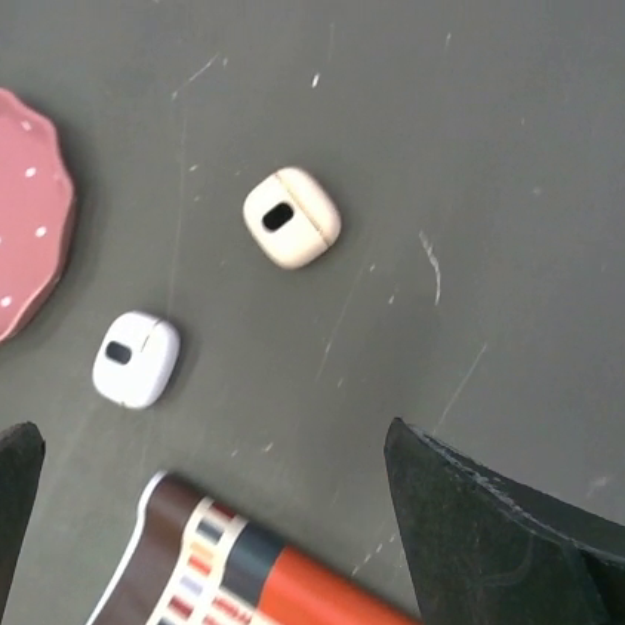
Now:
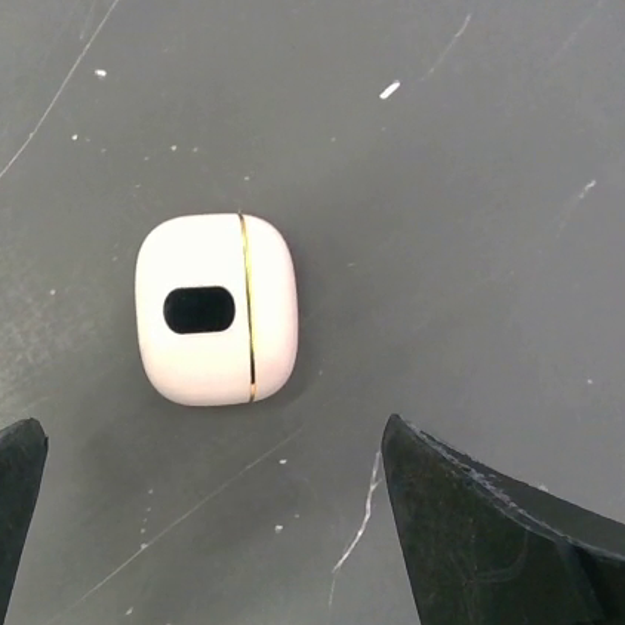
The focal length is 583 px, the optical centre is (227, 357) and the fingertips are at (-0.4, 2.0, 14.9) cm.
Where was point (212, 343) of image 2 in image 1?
[291, 227]
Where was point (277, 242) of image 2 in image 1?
[298, 172]
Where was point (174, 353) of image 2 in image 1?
[277, 242]
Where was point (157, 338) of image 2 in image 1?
[265, 240]
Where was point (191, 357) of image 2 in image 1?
[287, 240]
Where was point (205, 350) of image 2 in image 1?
[290, 233]
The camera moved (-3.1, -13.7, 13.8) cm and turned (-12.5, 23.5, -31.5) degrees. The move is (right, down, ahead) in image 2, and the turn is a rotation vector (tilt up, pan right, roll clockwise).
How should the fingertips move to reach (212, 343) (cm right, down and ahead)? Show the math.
In image 1: (291, 227)
Lens distortion: small
With the camera's turn undone = (291, 227) rotated by (12.5, -23.5, 31.5) degrees = (157, 78)
Disparity in y = 78 − 343 = -265 px
Pixels from centre = 78 − 357 = -279 px
Depth = (focal length × move down − pixels from centre × move ahead) / disparity = (583 × (-13.7) − (-279) × 13.8) / (-265) = (-7987.1 − (-3850.2)) / (-265) = -4136.9 / (-265) = 15.6 cm
Right of the camera = (x − centre x) × depth / focal length = (212 − 227) × 15.6 / 583 = -0.4 cm
Down from the camera = (y − centre y) × depth / focal length = (343 − 357) × 15.6 / 583 = -0.4 cm
Offset = (right, down, depth) − fingertips = (-0.4, -0.4, 15.6) − (-0.4, 2.0, 14.9) = (0.0, -2.4, 0.7) cm
Between the fingers? no
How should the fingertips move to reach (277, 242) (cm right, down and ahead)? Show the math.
In image 1: (298, 172)
Lens distortion: small
With the camera's turn undone = (298, 172) rotated by (12.5, -23.5, 31.5) degrees = (195, 30)
Disparity in y = 30 − 242 = -212 px
Pixels from centre = 30 − 357 = -327 px
Depth = (focal length × move down − pixels from centre × move ahead) / disparity = (583 × (-13.7) − (-327) × 13.8) / (-212) = (-7987.1 − (-4512.6)) / (-212) = -3474.5 / (-212) = 16.4 cm
Right of the camera = (x − centre x) × depth / focal length = (277 − 227) × 16.4 / 583 = 1.4 cm
Down from the camera = (y − centre y) × depth / focal length = (242 − 357) × 16.4 / 583 = -3.2 cm
Offset = (right, down, depth) − fingertips = (1.4, -3.2, 16.4) − (-0.4, 2.0, 14.9) = (1.8, -5.2, 1.5) cm
Between the fingers? no
